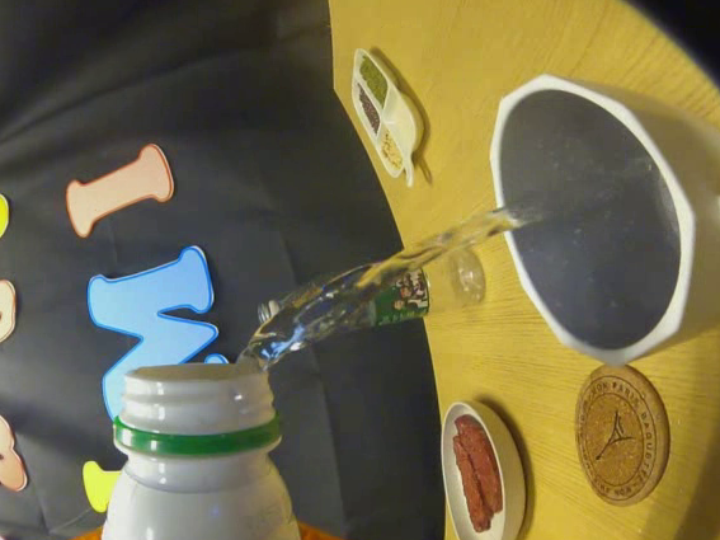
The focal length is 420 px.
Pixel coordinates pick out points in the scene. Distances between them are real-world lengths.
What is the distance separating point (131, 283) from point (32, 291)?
0.287 metres

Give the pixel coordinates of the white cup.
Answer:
[611,216]

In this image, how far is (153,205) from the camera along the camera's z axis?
78.8 cm

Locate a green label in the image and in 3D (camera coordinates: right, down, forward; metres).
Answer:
(414,295), at (0.047, 0.022, 0.352)

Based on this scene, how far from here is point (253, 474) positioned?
8.3 cm

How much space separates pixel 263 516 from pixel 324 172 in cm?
77.0

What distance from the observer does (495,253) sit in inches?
13.21

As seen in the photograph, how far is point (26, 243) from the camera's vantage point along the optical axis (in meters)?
0.777

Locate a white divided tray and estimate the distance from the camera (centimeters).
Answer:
(387, 116), 45.7 centimeters

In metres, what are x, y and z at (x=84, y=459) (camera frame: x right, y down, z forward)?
(-0.548, 0.438, 0.628)

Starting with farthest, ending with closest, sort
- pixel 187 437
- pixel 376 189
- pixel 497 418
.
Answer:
pixel 376 189 → pixel 497 418 → pixel 187 437

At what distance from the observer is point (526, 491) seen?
0.935ft

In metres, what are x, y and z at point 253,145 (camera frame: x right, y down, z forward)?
(-0.197, -0.303, 0.819)

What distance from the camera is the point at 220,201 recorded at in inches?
30.83

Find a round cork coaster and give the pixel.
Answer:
(621,435)

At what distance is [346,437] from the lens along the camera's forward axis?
0.639m

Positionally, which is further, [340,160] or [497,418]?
[340,160]

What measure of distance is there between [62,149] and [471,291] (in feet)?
3.327

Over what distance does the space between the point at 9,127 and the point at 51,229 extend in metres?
0.378

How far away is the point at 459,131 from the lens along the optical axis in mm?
335

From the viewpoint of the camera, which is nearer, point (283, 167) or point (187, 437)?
point (187, 437)
